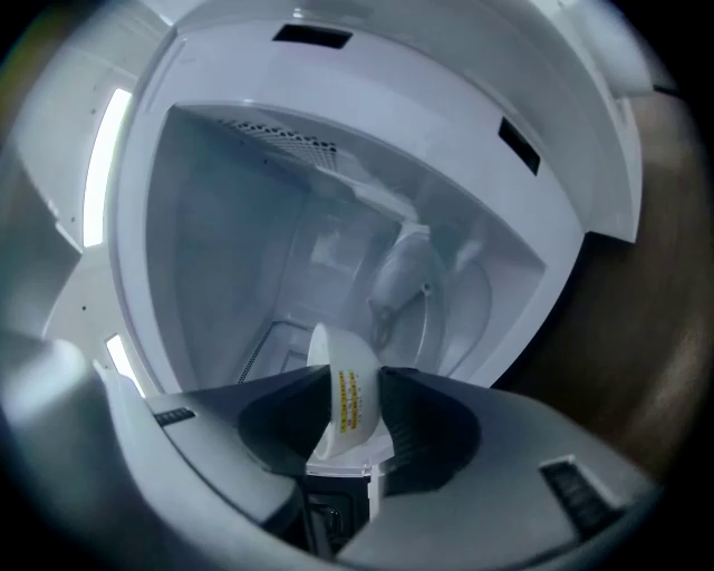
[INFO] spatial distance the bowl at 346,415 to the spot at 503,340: 10.1 cm
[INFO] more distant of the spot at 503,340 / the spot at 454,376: The spot at 454,376
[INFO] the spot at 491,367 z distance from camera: 8.5 cm
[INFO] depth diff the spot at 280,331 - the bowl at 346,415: 24.5 cm
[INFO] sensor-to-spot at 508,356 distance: 8.1 cm
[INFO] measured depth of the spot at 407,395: 7.5 cm
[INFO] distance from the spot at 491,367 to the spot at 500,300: 4.4 cm
